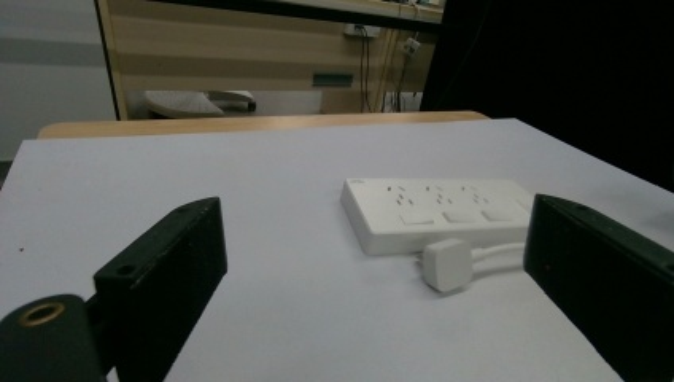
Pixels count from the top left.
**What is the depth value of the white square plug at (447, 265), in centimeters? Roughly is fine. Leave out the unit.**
26

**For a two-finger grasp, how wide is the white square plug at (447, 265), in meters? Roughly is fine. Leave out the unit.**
0.04

